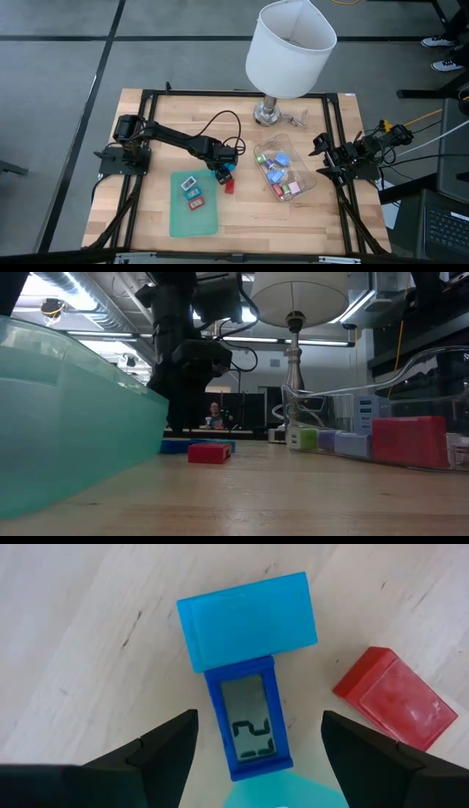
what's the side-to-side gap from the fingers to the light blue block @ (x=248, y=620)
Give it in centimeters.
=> 0.5 centimetres left.
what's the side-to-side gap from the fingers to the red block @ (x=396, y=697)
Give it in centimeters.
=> 7.6 centimetres right.
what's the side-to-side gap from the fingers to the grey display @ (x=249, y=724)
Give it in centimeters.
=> 0.3 centimetres left.
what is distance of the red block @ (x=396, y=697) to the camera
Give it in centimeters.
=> 12.7 centimetres.
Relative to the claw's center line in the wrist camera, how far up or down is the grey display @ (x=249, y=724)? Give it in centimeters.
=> 1.1 centimetres down.
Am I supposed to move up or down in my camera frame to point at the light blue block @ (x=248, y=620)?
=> Up.
